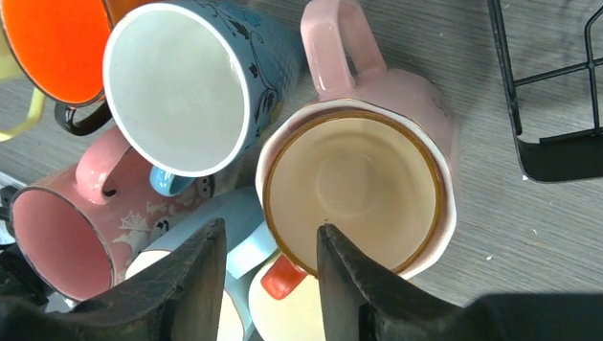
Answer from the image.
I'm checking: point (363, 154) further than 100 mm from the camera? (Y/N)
Y.
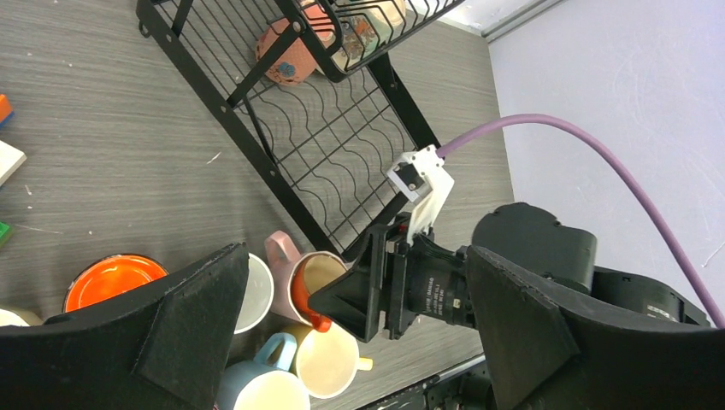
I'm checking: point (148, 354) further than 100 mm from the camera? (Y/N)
N.
